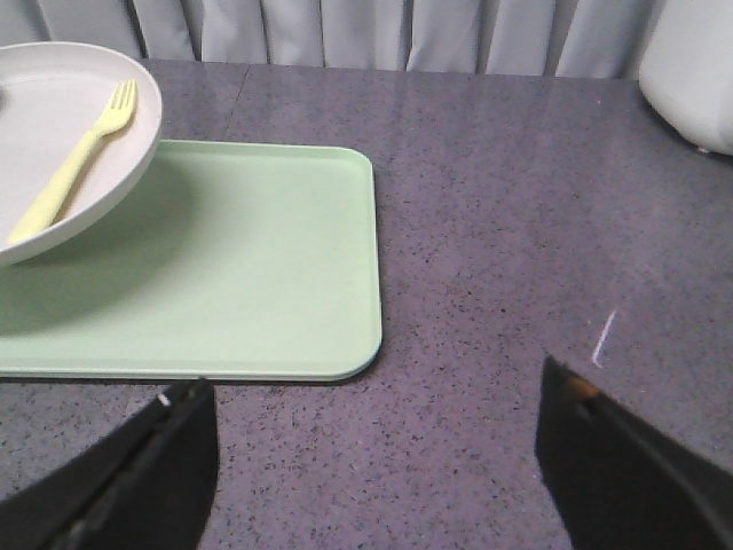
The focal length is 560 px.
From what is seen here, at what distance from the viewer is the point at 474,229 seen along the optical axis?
459mm

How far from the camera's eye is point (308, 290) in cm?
39.4

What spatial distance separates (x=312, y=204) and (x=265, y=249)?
0.221ft

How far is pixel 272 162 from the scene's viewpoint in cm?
51.7

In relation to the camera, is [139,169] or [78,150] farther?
[78,150]

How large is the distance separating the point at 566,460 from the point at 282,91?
1.931ft

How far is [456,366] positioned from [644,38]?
1.747 ft

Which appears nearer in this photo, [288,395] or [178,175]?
[288,395]

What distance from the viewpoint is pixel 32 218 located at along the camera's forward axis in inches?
14.67

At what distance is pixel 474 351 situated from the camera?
0.362 meters

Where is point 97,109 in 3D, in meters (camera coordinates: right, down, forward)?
(-0.207, -0.119, 0.445)

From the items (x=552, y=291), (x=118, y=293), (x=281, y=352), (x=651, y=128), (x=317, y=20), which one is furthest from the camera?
(x=317, y=20)

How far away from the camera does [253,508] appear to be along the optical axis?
281 mm

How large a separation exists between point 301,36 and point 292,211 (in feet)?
1.002

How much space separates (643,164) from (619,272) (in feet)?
0.575

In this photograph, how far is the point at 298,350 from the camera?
354mm

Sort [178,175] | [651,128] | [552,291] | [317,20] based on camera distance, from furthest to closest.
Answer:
1. [317,20]
2. [651,128]
3. [178,175]
4. [552,291]

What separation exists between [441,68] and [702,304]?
1.369ft

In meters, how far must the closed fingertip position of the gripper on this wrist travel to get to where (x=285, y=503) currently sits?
0.194

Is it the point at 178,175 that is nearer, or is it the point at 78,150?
the point at 78,150

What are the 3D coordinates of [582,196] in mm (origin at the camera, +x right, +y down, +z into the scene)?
(194, -58, 502)

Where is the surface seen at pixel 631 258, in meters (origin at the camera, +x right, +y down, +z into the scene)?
(0.208, -0.003, 0.440)

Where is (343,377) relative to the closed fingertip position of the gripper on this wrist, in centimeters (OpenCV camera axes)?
(-1.5, 3.6, 21.5)

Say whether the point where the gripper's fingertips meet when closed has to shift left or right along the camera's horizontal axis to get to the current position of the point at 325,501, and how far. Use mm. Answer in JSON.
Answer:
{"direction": "left", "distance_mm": 22}

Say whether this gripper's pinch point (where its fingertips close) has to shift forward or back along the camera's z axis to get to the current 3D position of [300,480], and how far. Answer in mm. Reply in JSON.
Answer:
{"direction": "forward", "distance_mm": 176}

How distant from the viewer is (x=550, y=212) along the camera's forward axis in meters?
0.482

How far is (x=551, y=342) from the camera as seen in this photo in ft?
1.217
